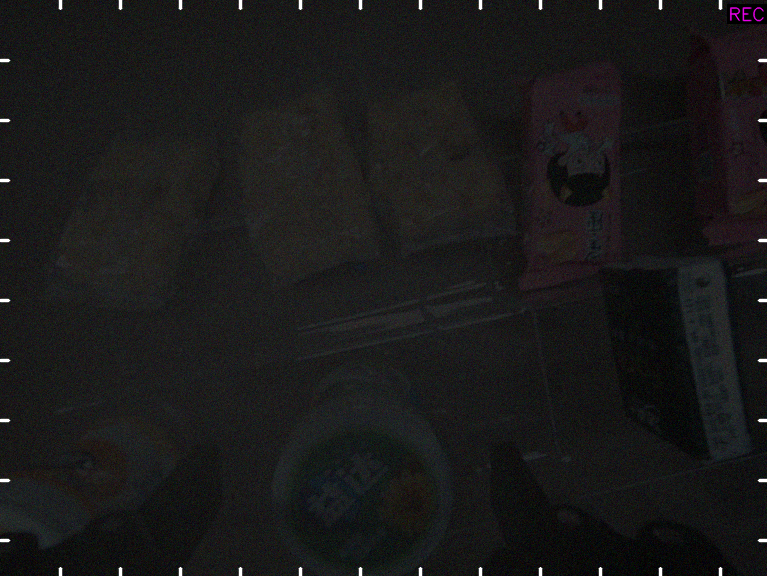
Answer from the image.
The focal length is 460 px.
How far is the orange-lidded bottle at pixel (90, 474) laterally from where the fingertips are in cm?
9.7 to the left
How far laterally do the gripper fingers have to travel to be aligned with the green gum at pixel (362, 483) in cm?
0.2 to the right
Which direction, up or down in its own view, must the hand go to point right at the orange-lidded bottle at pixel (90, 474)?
down
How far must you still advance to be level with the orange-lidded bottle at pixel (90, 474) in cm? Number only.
0.6
